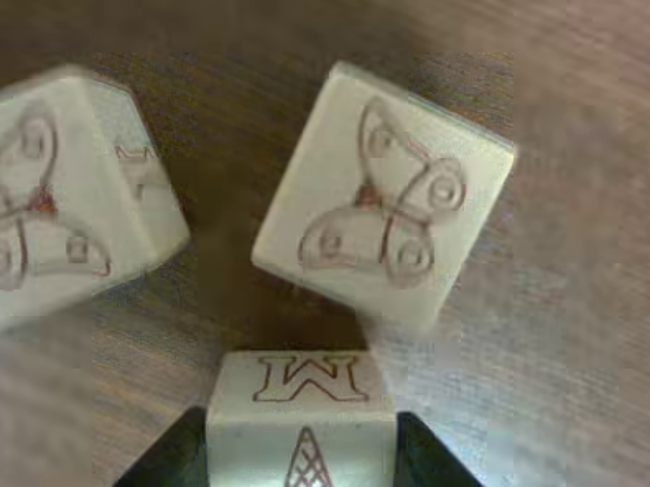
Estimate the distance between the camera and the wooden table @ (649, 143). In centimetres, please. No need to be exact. Around 11 cm
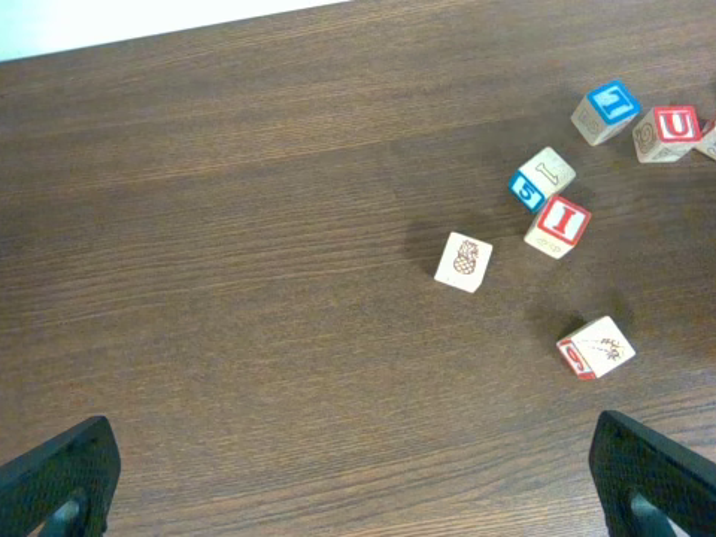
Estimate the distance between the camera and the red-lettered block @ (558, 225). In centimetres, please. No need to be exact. Around 34 cm
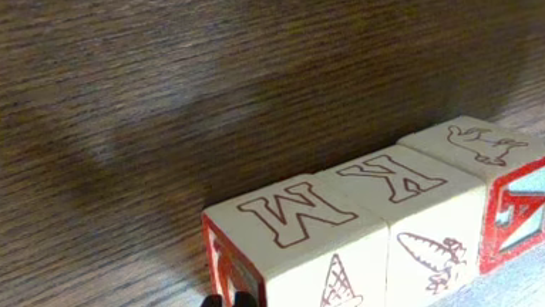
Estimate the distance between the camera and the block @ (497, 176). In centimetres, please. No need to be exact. Around 12 cm
